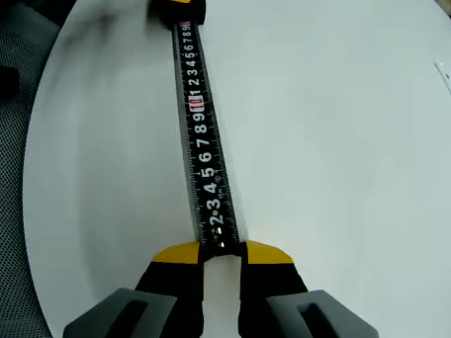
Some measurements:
To pick up the tape measure at (211, 195), how wide is it across? (Unit: centimetres) Tell me briefly. Best guess: 2.3cm.
